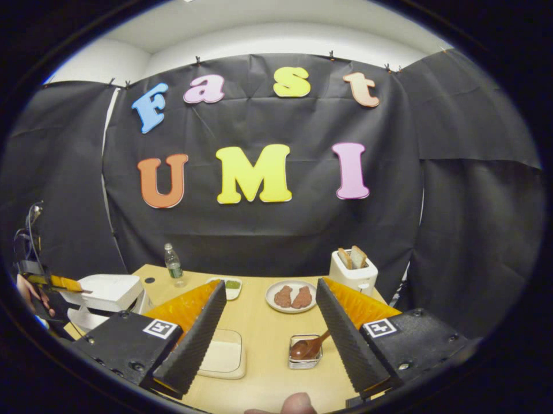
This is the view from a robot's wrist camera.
Operator: Estimate how far from the lens point 283,112 is.
Robot: Roughly 845 mm from the viewpoint.
Operator: Could you work out the distance between point 417,198 and point 283,112?
Robot: It comes to 913 mm.
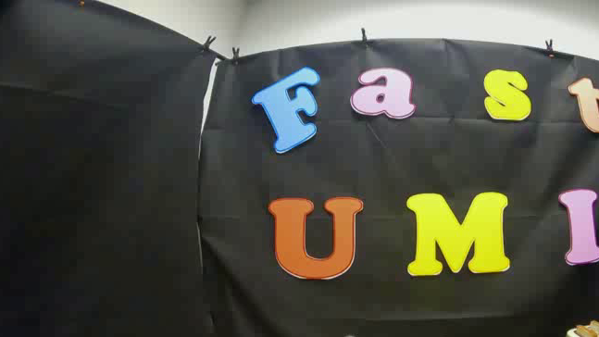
Operator: Estimate how far from the lens point 188,57 is.
Robot: Roughly 1025 mm from the viewpoint.
Operator: Could you work out the distance between point 344,207 and point 551,243?
Robot: It comes to 698 mm.
